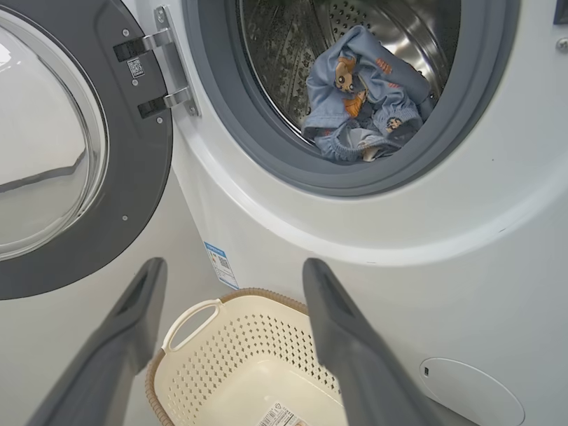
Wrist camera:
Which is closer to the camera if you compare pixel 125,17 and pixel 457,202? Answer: Pixel 457,202 is the nearer one.
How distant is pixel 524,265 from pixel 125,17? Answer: ~435 mm
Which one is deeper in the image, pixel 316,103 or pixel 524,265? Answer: Probably pixel 316,103.
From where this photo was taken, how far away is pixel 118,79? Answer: Somewhere near 368 mm.
